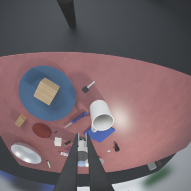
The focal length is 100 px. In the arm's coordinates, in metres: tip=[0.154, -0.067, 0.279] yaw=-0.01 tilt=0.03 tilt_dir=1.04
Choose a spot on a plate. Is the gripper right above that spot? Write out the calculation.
Plate: pixel (60, 100)
Going straight down, the gripper lands at: (80, 84)
Gap right in the image ~ -0.077 m
Gap up in the image ~ -0.061 m
Image right, in the arm's axes = (cos(yaw), sin(yaw)) = (cos(-0.01), sin(-0.01)) = (1.000, -0.010)
Image up, in the arm's axes = (-sin(yaw), cos(yaw)) = (0.010, 1.000)
Move = gap right * image right + gap up * image up = -0.077 * (1.000, -0.010) + (-0.061) * (0.010, 1.000) = (-0.078, -0.060) m
New position = tip + move = (0.154, -0.067) + (-0.078, -0.060) = (0.076, -0.127) m
Distance to move = sqrt((-0.078)**2 + (-0.060)**2) = 0.098 m
Lined up (within 0.02 m)? 0.098 >= 0.02, so no
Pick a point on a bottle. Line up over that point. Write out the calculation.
Bottle: pixel (82, 152)
Going straight down, the gripper lands at: (80, 84)
Gap right in the image ~ 0.001 m
Gap up in the image ~ -0.258 m
Image right, in the arm's axes = (cos(yaw), sin(yaw)) = (cos(-0.01), sin(-0.01)) = (1.000, -0.010)
Image up, in the arm's axes = (-sin(yaw), cos(yaw)) = (0.010, 1.000)
Move = gap right * image right + gap up * image up = 0.001 * (1.000, -0.010) + (-0.258) * (0.010, 1.000) = (-0.002, -0.258) m
New position = tip + move = (0.154, -0.067) + (-0.002, -0.258) = (0.152, -0.325) m
Distance to move = sqrt((-0.002)**2 + (-0.258)**2) = 0.258 m
Lined up before moving (within 0.02 m)? 0.258 >= 0.02, so no
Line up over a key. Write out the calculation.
Key: pixel (86, 88)
Going straight down, the gripper lands at: (80, 84)
Gap right in the image ~ 0.020 m
Gap up in the image ~ -0.015 m
Image right, in the arm's axes = (cos(yaw), sin(yaw)) = (cos(-0.01), sin(-0.01)) = (1.000, -0.010)
Image up, in the arm's axes = (-sin(yaw), cos(yaw)) = (0.010, 1.000)
Move = gap right * image right + gap up * image up = 0.020 * (1.000, -0.010) + (-0.015) * (0.010, 1.000) = (0.020, -0.015) m
New position = tip + move = (0.154, -0.067) + (0.020, -0.015) = (0.174, -0.082) m
Distance to move = sqrt(0.020**2 + (-0.015)**2) = 0.025 m
Lined up before moving (within 0.02 m)? 0.025 >= 0.02, so no
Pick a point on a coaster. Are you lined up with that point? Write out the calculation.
Coaster: pixel (41, 130)
Going straight down, the gripper lands at: (80, 84)
Gap right in the image ~ -0.184 m
Gap up in the image ~ -0.217 m
Image right, in the arm's axes = (cos(yaw), sin(yaw)) = (cos(-0.01), sin(-0.01)) = (1.000, -0.010)
Image up, in the arm's axes = (-sin(yaw), cos(yaw)) = (0.010, 1.000)
Move = gap right * image right + gap up * image up = -0.184 * (1.000, -0.010) + (-0.217) * (0.010, 1.000) = (-0.186, -0.215) m
New position = tip + move = (0.154, -0.067) + (-0.186, -0.215) = (-0.032, -0.282) m
Distance to move = sqrt((-0.186)**2 + (-0.215)**2) = 0.284 m
Lined up (within 0.02 m)? 0.284 >= 0.02, so no
